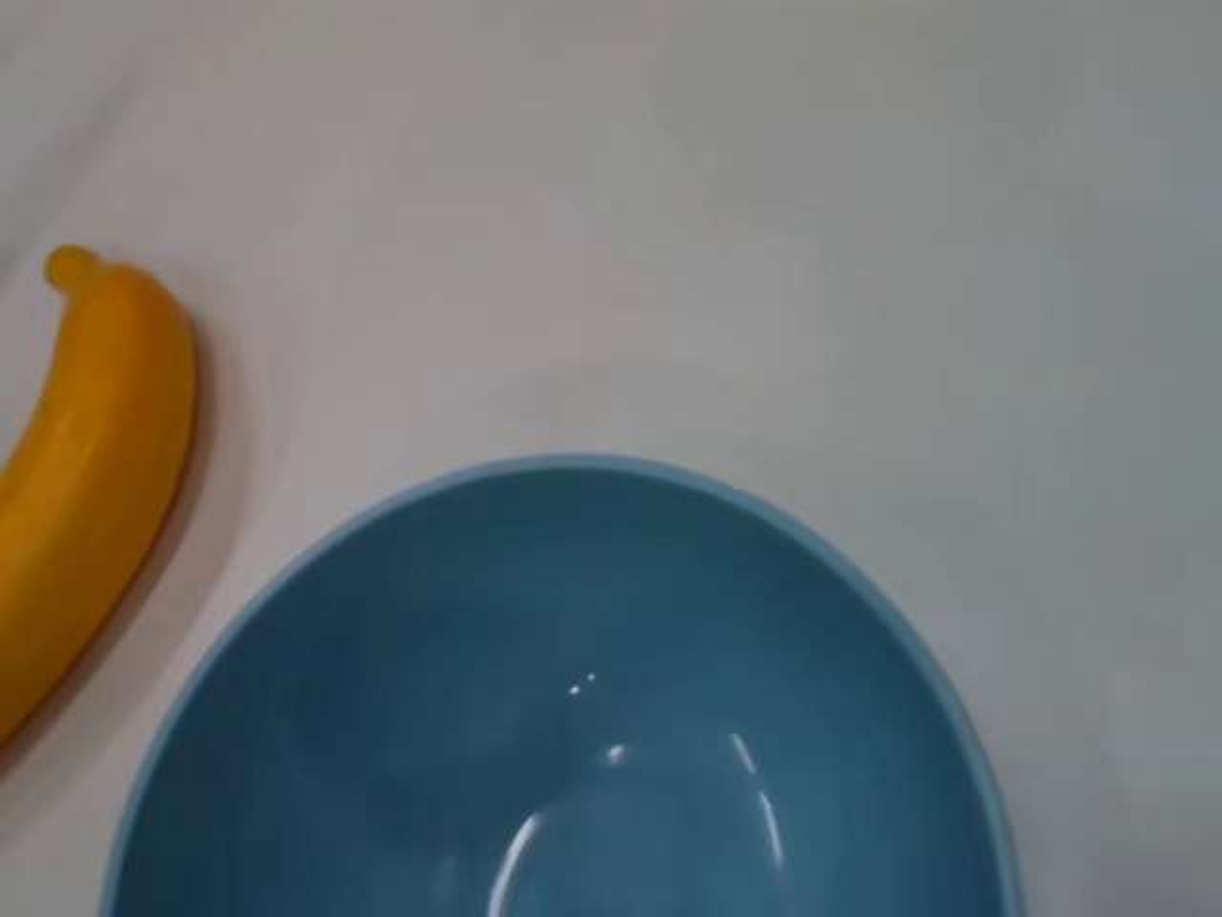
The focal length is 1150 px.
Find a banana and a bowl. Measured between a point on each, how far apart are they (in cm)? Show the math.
Banana: pixel (84, 478), depth ≈ 28.8 cm
Bowl: pixel (573, 707), depth ≈ 24.4 cm
Difference across the image ≈ 13.1 cm
Depth difference = 28.8 − 24.4 = 4.4 cm
Straight-line distance = √(difference across the image² + depth difference²) = √(13.1² + 4.4²) = 13.8 cm
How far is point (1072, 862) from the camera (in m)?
0.22
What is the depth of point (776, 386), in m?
0.28
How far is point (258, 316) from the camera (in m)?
0.34
